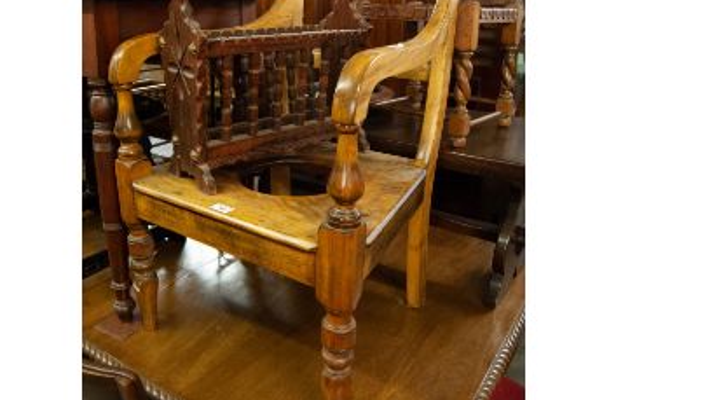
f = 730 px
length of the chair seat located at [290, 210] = 2 ft
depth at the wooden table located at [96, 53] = 5 ft
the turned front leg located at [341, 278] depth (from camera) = 4 ft
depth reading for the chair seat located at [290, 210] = 5 ft
